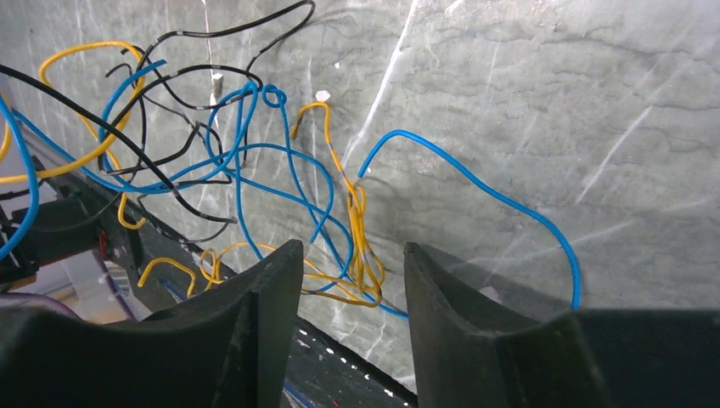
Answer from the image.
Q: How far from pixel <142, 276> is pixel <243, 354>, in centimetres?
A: My estimate is 35.6 centimetres.
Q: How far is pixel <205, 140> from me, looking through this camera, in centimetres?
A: Roughly 23.0 centimetres.
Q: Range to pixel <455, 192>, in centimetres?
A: About 13.4 centimetres.
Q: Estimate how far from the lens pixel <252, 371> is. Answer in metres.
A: Pixel <252, 371> sits about 0.086 metres away.
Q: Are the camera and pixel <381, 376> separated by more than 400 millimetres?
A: No.
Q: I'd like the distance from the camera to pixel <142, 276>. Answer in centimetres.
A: 37.0 centimetres.
